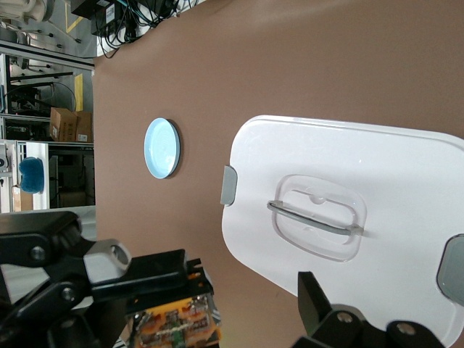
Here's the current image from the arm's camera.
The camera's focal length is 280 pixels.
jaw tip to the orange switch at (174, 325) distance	0.047 meters.
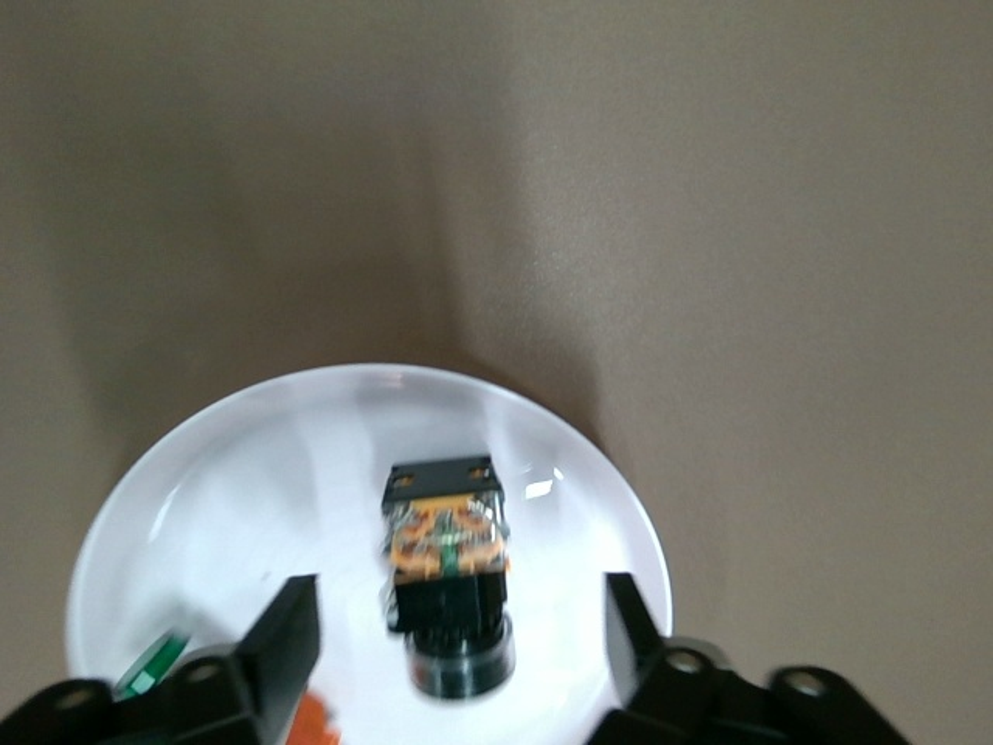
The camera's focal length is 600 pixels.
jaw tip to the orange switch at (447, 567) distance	0.008 meters.
